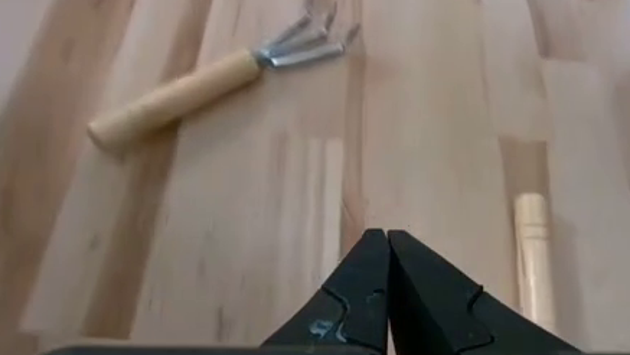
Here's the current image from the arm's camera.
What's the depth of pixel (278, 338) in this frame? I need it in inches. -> 2.4 in.
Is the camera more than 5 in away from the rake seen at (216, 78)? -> Yes.
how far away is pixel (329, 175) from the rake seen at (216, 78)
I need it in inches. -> 3.1 in.
